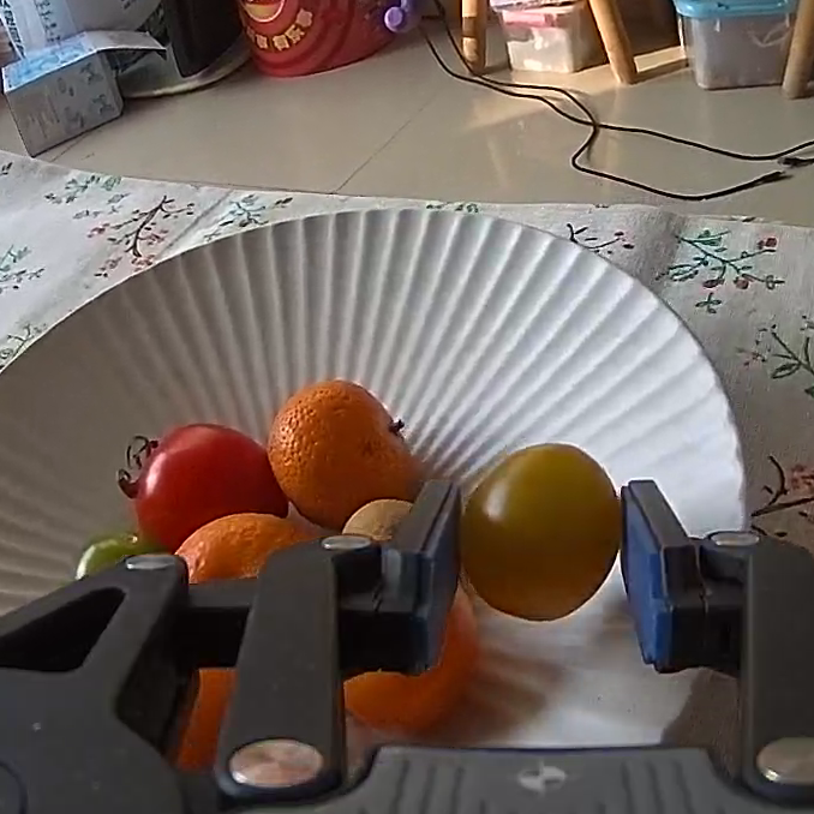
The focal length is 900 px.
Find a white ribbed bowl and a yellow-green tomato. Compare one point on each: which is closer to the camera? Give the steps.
White ribbed bowl: pixel (501, 337), depth ≈ 23.6 cm
Yellow-green tomato: pixel (542, 521), depth ≈ 13.2 cm
Depths: 13.2 < 23.6
Closer to the camera: yellow-green tomato
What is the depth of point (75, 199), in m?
0.406
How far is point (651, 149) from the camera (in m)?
1.034
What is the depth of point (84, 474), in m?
0.223
